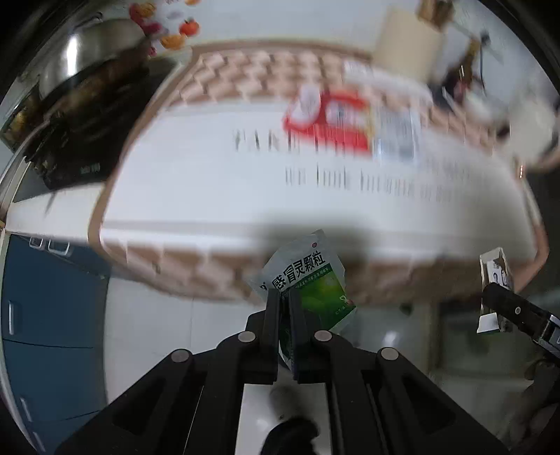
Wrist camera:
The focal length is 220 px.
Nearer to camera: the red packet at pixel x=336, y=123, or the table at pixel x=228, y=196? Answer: table
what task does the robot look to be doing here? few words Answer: picking up or moving a packet
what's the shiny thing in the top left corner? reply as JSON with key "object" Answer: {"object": "metal pot or pan"}
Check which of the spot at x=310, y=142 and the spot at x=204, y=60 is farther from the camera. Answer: spot at x=204, y=60
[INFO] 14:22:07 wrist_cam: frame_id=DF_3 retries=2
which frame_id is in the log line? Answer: frame_id is DF_3
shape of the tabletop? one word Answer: rectangular
